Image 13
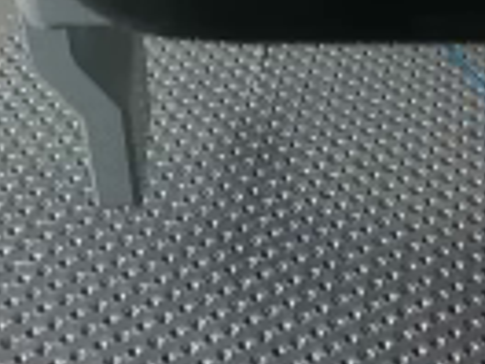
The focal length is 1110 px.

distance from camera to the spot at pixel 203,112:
82.7 centimetres
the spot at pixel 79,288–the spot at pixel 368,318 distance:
17.5 centimetres
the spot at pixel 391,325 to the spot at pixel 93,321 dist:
17.6 centimetres
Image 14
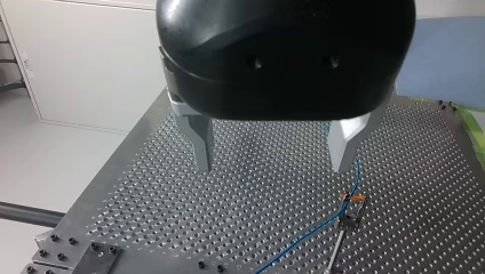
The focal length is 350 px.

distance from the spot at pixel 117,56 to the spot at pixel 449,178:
146.0 centimetres
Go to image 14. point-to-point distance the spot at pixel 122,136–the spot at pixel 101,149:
14.4 centimetres
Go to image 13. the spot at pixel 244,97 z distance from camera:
84.5 centimetres
